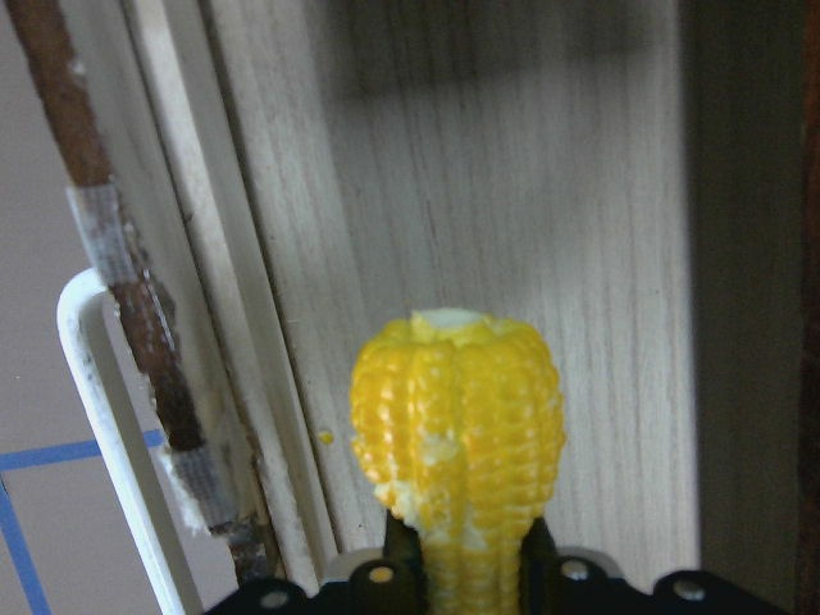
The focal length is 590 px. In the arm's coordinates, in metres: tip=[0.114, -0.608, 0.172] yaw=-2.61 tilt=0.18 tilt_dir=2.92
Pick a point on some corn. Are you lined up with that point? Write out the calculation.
Corn: at (455, 424)
Spot straight below the gripper: (459, 522)
Offset right in the image ~ -0.005 m
Offset up in the image ~ 0.040 m
Image right, in the arm's axes = (cos(yaw), sin(yaw)) = (cos(-2.61), sin(-2.61)) = (-0.862, -0.507)
Image up, in the arm's axes = (-sin(yaw), cos(yaw)) = (0.507, -0.862)
Move = offset right * image right + offset up * image up = -0.005 * (-0.862, -0.507) + 0.040 * (0.507, -0.862) = (0.025, -0.032) m
Goal = tip + move = (0.114, -0.608) + (0.025, -0.032) = (0.139, -0.640) m
Distance to move = sqrt(0.025**2 + (-0.032)**2) = 0.041 m
Lined up (within 0.02 m)? 0.041 >= 0.02, so no
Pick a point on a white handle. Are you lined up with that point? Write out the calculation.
White handle: at (104, 437)
Spot straight below the gripper: (459, 522)
Offset right in the image ~ -0.099 m
Offset up in the image ~ 0.019 m
Image right, in the arm's axes = (cos(yaw), sin(yaw)) = (cos(-2.61), sin(-2.61)) = (-0.862, -0.507)
Image up, in the arm's axes = (-sin(yaw), cos(yaw)) = (0.507, -0.862)
Move = offset right * image right + offset up * image up = -0.099 * (-0.862, -0.507) + 0.019 * (0.507, -0.862) = (0.095, 0.034) m
Goal = tip + move = (0.114, -0.608) + (0.095, 0.034) = (0.209, -0.574) m
Distance to move = sqrt(0.095**2 + 0.034**2) = 0.101 m
Lined up (within 0.02 m)? 0.101 >= 0.02, so no
